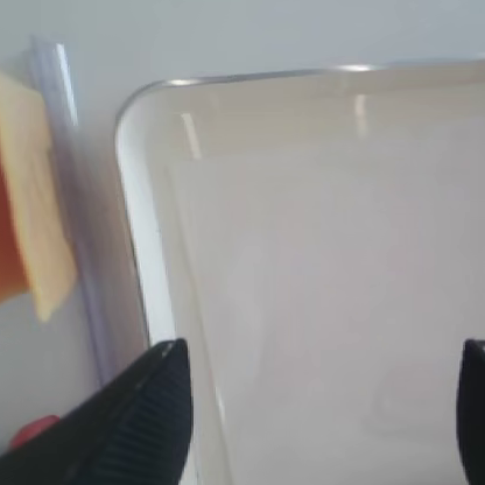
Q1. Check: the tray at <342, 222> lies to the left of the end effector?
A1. No

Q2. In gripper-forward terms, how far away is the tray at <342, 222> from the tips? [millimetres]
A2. 175 mm

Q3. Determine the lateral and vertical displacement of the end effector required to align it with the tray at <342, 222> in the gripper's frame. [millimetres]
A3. 11 mm to the right and 33 mm down

